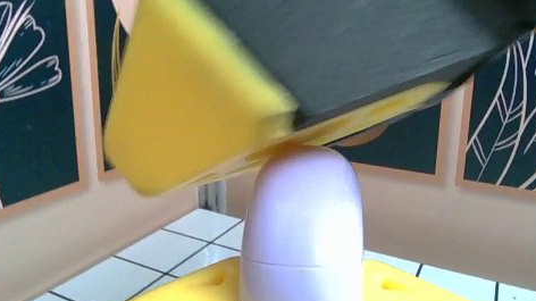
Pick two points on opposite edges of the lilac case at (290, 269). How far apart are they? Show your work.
Physical size ≈ 1.9 cm
Opposite edges: (240, 269), (361, 269)
Size in the image = 361 - 240 = 121 px
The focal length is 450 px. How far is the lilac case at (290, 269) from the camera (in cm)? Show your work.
Distance = focal length × physical size / size in the image = 450 × 1.9 / 121 = 7.1 cm
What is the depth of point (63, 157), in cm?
58.6
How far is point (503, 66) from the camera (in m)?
0.620
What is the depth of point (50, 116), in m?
0.563
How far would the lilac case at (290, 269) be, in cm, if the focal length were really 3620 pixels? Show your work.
Distance = focal length × physical size / size in the image = 3620 × 1.9 / 121 = 56.8 cm
